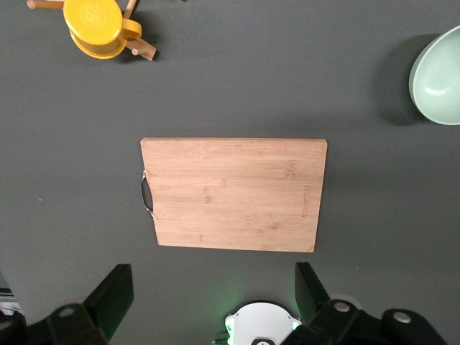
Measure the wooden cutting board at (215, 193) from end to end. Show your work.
True size ≈ 32.4 cm
Endpoints: (151, 192), (320, 196)
Size in the image = √((320 − 151)² + (196 − 192)²) = 169 px
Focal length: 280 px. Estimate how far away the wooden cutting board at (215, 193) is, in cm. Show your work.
Depth = focal length × true size / size in the image = 280 × 32.4 / 169 = 53.7 cm
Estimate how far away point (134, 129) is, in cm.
50.9
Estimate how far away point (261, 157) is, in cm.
49.5
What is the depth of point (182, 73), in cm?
46.1
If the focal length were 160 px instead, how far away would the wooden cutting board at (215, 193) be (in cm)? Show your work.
Depth = focal length × true size / size in the image = 160 × 32.4 / 169 = 30.7 cm
